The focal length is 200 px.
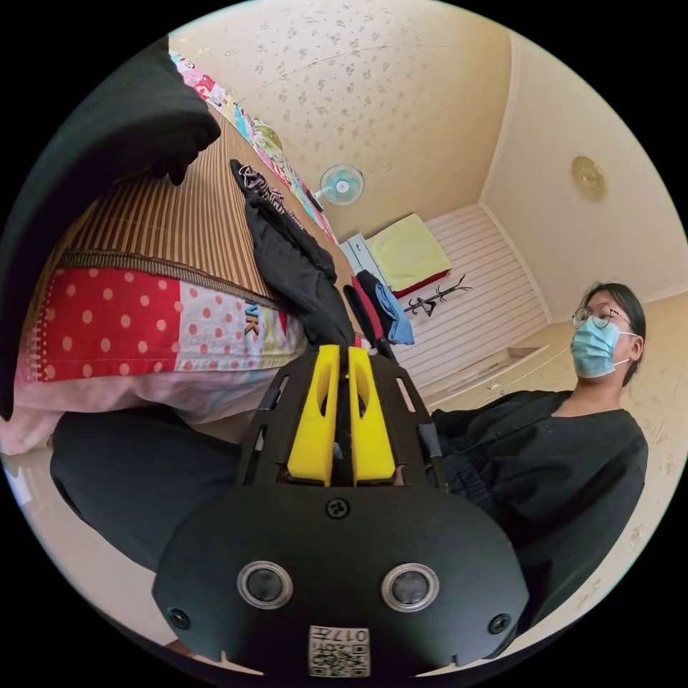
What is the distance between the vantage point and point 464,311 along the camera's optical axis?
8.222 feet

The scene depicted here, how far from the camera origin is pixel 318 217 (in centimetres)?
129.2

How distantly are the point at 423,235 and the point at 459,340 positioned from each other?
4.965 feet

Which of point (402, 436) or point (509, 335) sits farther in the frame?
point (509, 335)

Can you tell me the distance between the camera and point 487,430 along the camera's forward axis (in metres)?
0.360

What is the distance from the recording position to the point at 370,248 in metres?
2.491

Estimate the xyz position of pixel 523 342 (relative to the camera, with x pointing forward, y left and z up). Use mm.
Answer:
(2234, -2501, 129)

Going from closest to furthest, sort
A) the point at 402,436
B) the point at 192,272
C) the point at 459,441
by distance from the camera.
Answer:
the point at 402,436
the point at 192,272
the point at 459,441

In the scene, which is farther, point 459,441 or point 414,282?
point 414,282

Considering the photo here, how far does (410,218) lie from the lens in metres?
2.367

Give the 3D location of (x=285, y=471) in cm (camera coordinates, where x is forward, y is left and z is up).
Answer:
(6.2, 2.2, -4.2)

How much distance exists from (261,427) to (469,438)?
46.6 centimetres

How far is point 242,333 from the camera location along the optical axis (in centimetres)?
21.1

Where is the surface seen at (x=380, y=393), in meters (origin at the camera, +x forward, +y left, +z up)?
(0.090, -0.015, -0.019)

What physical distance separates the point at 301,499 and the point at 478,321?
3.085m

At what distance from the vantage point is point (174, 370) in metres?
0.135

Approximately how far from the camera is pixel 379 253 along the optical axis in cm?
247.4

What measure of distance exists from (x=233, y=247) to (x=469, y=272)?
3.106 m

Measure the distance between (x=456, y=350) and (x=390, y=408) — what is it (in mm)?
2889

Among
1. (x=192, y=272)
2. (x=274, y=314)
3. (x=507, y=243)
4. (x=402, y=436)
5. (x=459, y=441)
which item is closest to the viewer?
(x=402, y=436)

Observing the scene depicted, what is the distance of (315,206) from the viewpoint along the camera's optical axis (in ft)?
4.683

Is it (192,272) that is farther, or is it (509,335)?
(509,335)

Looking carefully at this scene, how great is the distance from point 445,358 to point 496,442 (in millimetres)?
2525
